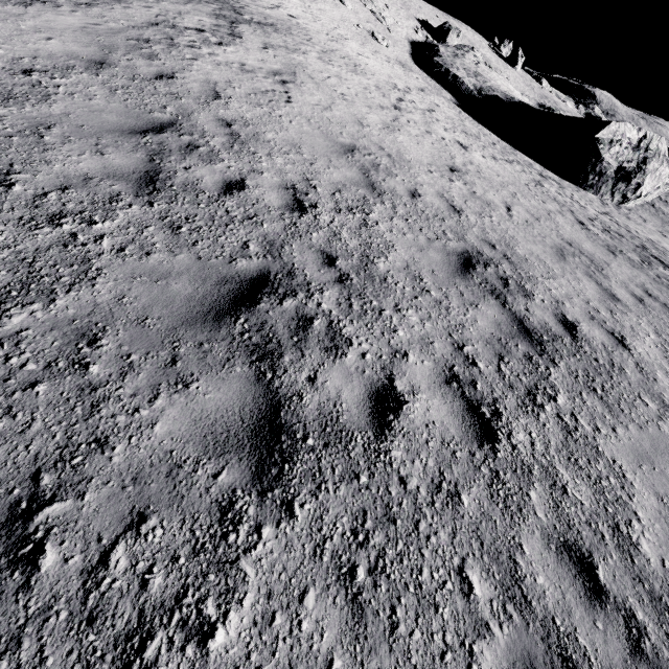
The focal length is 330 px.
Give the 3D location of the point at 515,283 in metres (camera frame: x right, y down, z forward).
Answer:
(3.26, -0.91, 6.01)

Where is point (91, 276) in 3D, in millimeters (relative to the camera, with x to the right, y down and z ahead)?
(-2442, -583, 3361)

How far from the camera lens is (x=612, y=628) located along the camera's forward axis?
95.5 inches

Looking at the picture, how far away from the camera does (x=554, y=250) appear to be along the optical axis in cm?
834

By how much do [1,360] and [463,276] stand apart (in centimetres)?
570

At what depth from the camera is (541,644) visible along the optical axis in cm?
224

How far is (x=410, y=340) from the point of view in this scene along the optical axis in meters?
3.98

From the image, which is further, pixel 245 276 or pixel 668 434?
pixel 668 434

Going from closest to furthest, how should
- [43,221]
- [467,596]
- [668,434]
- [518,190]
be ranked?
[467,596], [43,221], [668,434], [518,190]

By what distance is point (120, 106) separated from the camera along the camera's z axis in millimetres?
5820

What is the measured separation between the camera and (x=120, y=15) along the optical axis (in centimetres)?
818

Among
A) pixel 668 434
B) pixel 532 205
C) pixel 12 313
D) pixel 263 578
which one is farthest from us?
pixel 532 205

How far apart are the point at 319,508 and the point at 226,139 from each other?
20.9 feet

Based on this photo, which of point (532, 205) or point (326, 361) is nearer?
point (326, 361)

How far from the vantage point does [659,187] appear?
2952cm

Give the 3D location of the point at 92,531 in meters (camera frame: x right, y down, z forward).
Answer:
(-1.44, 1.17, 1.99)

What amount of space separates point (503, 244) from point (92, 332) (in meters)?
7.49

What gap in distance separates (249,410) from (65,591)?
144 cm

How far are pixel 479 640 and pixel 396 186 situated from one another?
7.42 m

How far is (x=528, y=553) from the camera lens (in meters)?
2.63

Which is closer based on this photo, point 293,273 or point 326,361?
point 326,361

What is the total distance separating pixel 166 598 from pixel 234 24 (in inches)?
596

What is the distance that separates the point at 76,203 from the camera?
3986 millimetres
